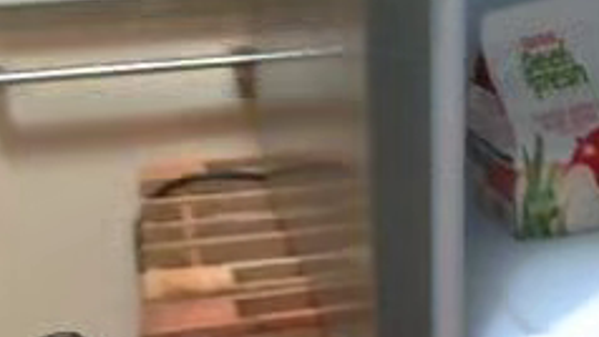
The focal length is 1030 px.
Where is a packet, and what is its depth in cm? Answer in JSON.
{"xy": [552, 142], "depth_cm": 51.2}
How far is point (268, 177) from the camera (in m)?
0.720
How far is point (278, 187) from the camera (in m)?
0.668
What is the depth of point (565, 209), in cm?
52.2
